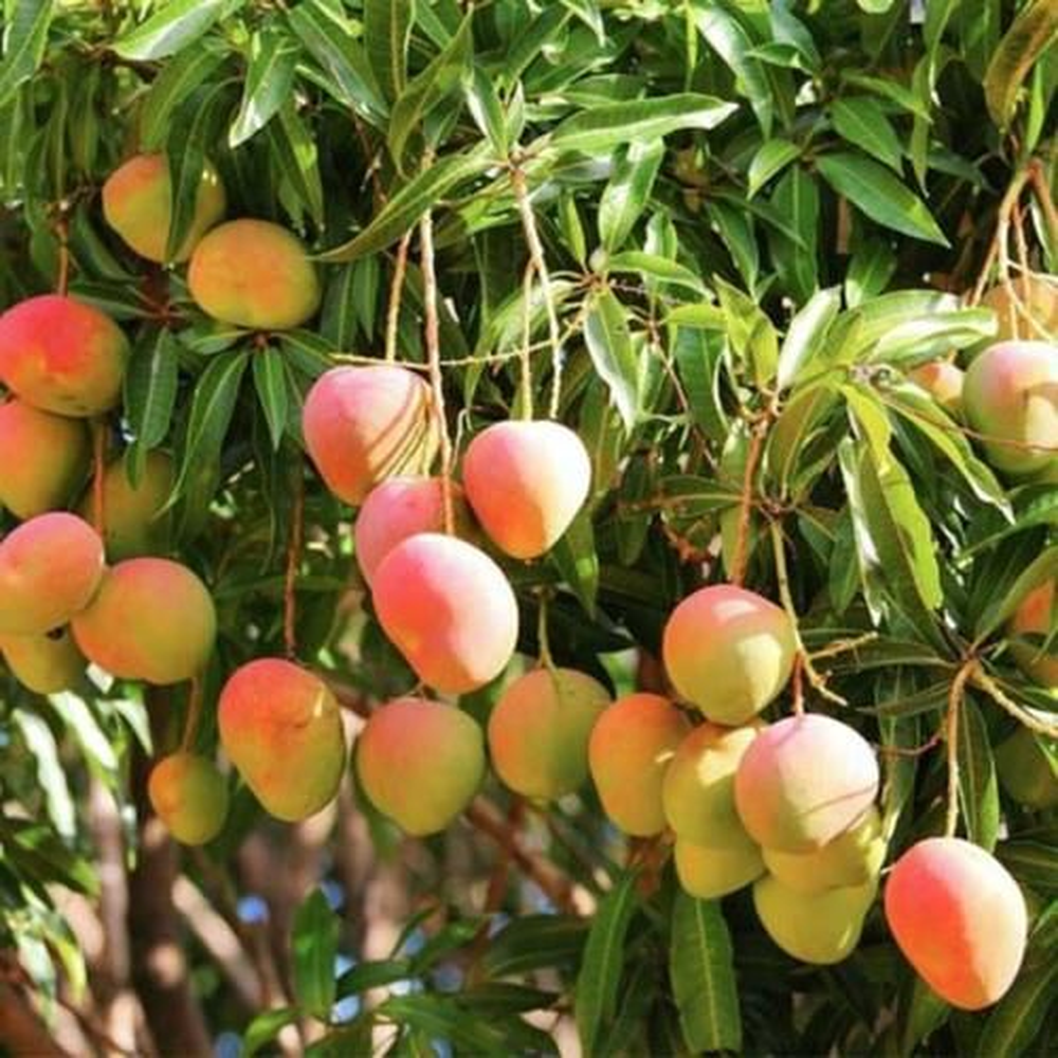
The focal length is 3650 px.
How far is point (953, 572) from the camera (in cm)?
238.5
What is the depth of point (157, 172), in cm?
248.3
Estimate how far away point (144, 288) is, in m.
2.60
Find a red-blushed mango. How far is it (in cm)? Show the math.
Pixel: (957, 919)
Endpoints: (923, 841), (993, 1001)
Size in pixels = sqrt((993 - 923)^2 + (1001 - 841)^2) = 175 px
True size: about 10.3 cm
Distance from the camera = focal length * true size / size in pixels = 3650 * 10.3 / 175 = 214.8 cm
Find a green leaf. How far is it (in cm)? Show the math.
Pixel: (879, 195)
Endpoints: (822, 155), (949, 244)
Size in pixels = sqrt((949 - 822)^2 + (244 - 155)^2) = 155 px
True size: about 10.8 cm
Distance from the camera = focal length * true size / size in pixels = 3650 * 10.8 / 155 = 254.3 cm
